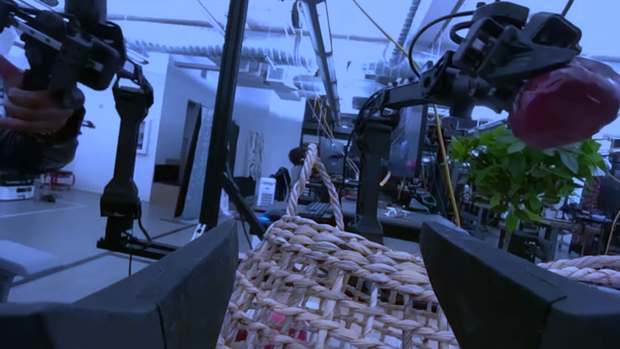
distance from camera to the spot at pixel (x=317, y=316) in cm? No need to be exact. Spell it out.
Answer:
twenty-one centimetres
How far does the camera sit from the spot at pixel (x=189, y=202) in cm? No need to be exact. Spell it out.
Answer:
four hundred eighty-seven centimetres
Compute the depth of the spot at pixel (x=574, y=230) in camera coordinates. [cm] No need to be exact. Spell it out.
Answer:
four hundred forty-two centimetres
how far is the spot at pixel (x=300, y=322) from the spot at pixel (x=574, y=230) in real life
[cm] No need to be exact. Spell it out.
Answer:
five hundred forty-nine centimetres
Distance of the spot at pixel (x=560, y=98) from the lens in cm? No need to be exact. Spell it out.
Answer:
thirty-three centimetres
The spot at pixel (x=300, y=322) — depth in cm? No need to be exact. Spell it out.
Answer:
twenty-two centimetres
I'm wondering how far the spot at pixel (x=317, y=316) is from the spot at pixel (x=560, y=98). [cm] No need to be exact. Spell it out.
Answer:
thirty-one centimetres
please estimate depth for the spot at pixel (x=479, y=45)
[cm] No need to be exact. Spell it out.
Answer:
thirty-seven centimetres
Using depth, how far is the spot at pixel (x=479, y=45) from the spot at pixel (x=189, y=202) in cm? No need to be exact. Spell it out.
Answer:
four hundred ninety-four centimetres
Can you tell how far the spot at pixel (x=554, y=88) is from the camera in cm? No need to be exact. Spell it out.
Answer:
thirty-three centimetres
